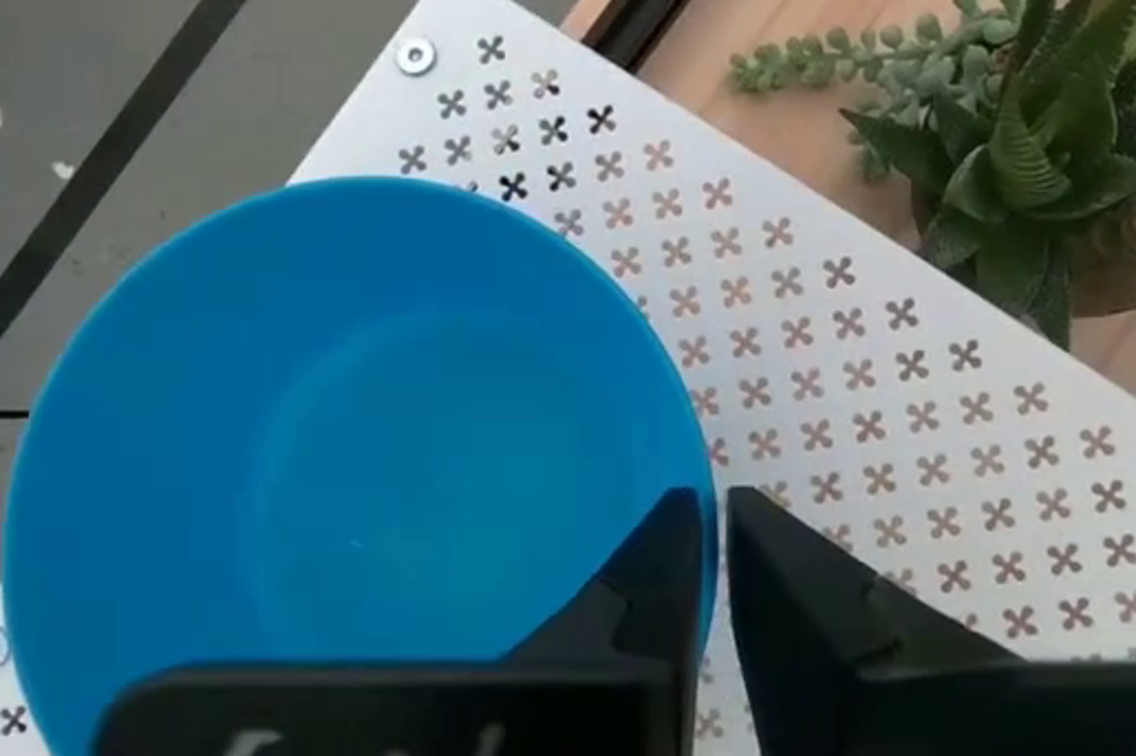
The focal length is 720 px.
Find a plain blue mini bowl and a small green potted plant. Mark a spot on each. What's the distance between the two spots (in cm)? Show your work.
Plain blue mini bowl: at (365, 430), depth ≈ 14.9 cm
Small green potted plant: at (1059, 117), depth ≈ 18.5 cm
Difference across the image ≈ 18.5 cm
Depth difference = 18.5 - 14.9 = 3.6 cm
Straight-line distance = sqrt(difference across the image^2 + depth difference^2) = sqrt(18.5^2 + 3.6^2) = 18.8 cm
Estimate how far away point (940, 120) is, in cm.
19.3
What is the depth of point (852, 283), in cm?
15.1
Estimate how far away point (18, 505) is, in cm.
11.0
